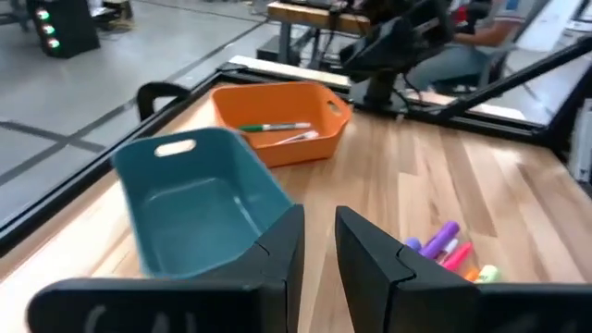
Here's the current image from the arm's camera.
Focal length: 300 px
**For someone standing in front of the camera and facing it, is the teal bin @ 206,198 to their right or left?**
right

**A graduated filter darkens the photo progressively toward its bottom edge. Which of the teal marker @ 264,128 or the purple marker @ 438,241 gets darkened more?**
the purple marker

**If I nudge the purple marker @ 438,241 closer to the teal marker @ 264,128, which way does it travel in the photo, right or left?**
left

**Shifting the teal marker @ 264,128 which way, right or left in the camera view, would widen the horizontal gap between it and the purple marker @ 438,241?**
left

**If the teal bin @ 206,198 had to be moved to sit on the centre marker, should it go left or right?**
right

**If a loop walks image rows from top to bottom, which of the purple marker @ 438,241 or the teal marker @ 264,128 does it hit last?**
the purple marker

